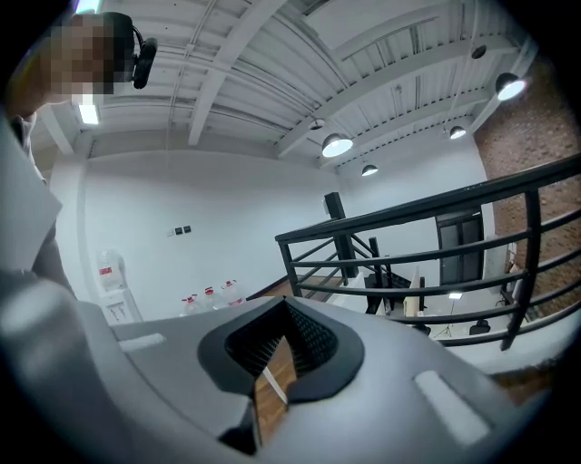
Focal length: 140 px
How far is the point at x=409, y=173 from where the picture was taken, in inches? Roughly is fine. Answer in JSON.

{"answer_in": 143}

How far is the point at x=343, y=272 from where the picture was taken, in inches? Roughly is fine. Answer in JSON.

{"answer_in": 63}

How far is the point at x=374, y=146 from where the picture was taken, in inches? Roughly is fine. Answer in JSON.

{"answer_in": 158}

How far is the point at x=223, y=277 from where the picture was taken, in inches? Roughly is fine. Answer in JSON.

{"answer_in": 75}

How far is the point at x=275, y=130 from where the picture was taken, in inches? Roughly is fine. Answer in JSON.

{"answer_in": 99}

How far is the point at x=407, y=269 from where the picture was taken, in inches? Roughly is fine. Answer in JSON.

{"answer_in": 154}

